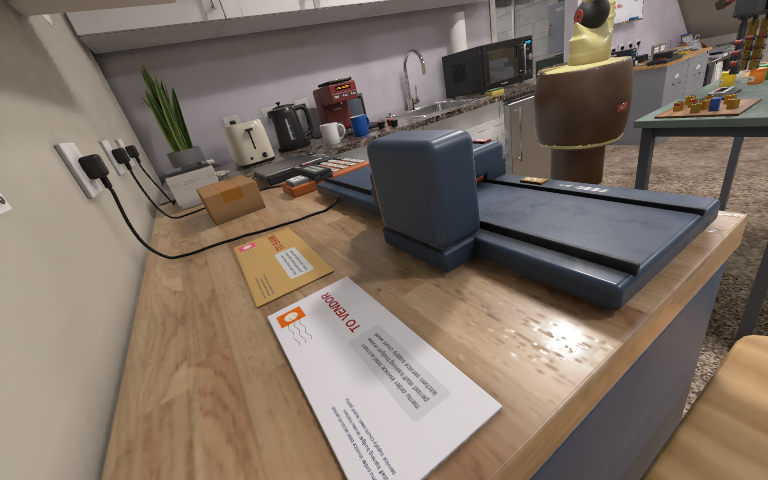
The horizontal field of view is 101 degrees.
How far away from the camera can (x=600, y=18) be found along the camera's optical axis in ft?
4.289

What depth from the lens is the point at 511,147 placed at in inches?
82.11

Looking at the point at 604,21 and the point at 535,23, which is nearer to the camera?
the point at 604,21

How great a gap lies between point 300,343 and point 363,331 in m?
0.063

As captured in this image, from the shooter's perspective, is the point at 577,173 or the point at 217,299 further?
the point at 577,173

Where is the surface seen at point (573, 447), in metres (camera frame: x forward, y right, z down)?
(0.238, 0.140, 0.154)

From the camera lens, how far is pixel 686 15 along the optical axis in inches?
159.48

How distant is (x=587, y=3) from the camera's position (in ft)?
4.281

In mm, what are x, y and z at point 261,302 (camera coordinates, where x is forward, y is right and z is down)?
(395, -151, 77)

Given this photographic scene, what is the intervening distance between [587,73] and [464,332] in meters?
1.502

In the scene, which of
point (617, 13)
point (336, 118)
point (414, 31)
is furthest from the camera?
point (617, 13)

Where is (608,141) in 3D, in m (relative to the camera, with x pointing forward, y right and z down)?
(1.439, 1.007, -0.442)

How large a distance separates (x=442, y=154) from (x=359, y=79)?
2.005 metres

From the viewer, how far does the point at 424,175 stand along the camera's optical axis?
0.320 meters

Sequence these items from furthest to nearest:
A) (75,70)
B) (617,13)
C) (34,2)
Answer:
(617,13) → (75,70) → (34,2)

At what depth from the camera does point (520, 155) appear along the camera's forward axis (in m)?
2.094

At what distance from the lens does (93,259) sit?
407 millimetres

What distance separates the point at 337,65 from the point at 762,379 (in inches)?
84.37

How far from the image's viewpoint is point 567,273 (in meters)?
0.281

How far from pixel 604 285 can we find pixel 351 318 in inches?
8.91

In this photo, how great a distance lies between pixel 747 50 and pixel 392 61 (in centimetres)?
170.9

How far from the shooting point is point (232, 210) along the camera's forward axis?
2.477 feet

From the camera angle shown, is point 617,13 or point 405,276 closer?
point 405,276
